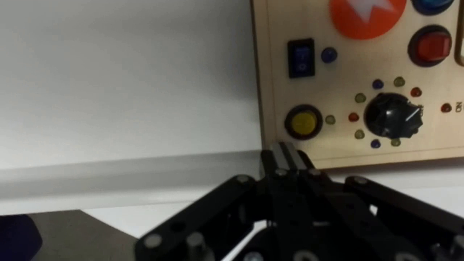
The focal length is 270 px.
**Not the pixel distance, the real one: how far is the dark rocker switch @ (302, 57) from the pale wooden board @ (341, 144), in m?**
Estimated: 0.06 metres.

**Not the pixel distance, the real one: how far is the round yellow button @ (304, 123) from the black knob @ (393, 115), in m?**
Estimated: 0.05 metres.

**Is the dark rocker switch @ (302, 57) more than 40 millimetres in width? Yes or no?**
no

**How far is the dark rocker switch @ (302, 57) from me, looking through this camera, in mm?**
152 millimetres from the camera.

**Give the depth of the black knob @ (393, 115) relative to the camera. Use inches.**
That's 6 inches.

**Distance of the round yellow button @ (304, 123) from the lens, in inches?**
Roughly 6 inches from the viewpoint.

